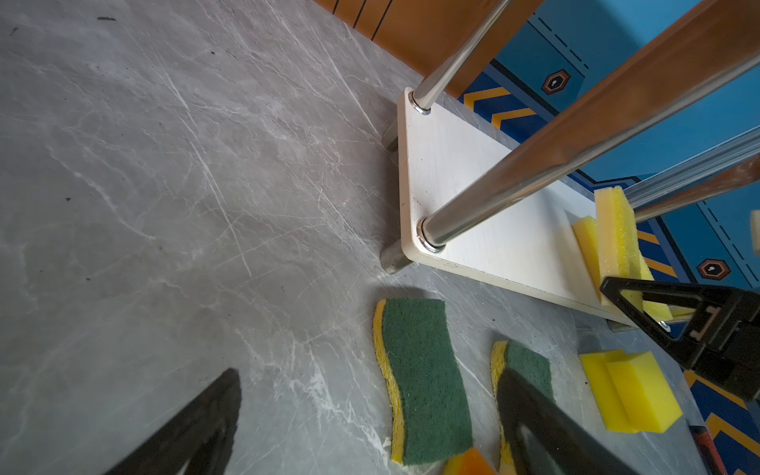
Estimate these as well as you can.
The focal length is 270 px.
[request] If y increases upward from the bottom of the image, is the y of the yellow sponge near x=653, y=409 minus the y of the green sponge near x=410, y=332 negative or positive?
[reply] negative
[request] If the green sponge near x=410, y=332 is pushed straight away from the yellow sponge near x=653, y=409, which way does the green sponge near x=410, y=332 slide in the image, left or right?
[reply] left
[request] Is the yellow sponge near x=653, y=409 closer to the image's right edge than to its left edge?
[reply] yes
